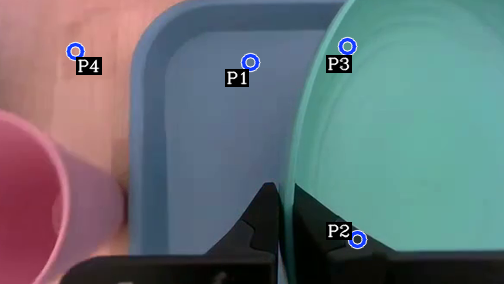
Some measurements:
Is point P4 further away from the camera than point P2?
yes
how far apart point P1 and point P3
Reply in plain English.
roughly 9.5 centimeters
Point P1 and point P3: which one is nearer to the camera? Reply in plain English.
Point P3, it seems.
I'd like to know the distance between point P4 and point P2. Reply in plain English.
My estimate is 22.2 centimeters.
